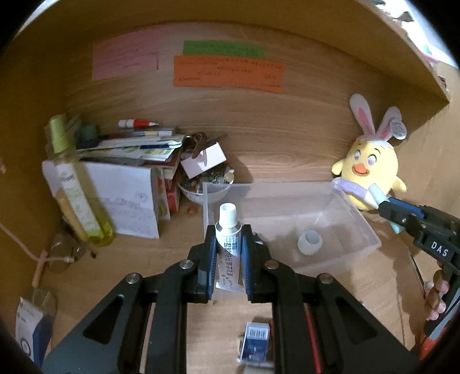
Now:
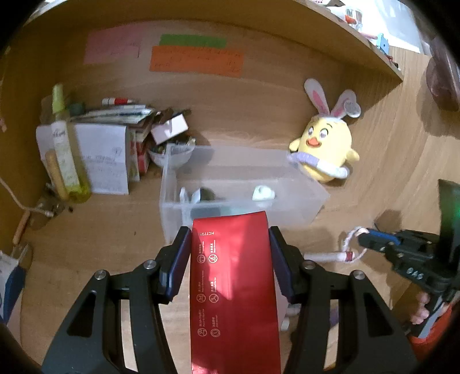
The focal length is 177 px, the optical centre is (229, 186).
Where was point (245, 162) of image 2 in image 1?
[291, 198]
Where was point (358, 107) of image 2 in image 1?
[404, 128]
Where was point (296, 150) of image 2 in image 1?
[339, 174]
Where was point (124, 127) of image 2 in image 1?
[148, 169]
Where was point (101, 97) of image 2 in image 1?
[117, 118]
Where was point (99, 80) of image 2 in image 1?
[113, 98]
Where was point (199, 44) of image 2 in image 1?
[232, 53]
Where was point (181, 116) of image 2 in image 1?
[217, 145]
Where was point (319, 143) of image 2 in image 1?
[367, 171]
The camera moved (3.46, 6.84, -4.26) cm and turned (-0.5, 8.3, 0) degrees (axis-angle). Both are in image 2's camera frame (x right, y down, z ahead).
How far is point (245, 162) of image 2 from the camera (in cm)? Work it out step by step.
Match in image 1: (291, 198)
Lens distortion: small
Without the rotation = (291, 198) rotated by (0.5, -8.3, 0) degrees = (263, 196)
Shift in y = 196 − 162 = 34 px
Pixels from centre = 196 − 186 = 10 px
Depth = (focal length × move down − pixels from centre × move ahead) / shift = (177 × 6.84 − 10 × (-4.26)) / 34 = (1210.68 − (-42.6)) / 34 = 1253.28 / 34 = 36.9 cm
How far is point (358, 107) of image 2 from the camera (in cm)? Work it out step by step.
Match in image 1: (404, 128)
Lens distortion: too large to triangulate
Estimated depth ≈ 34.9 cm
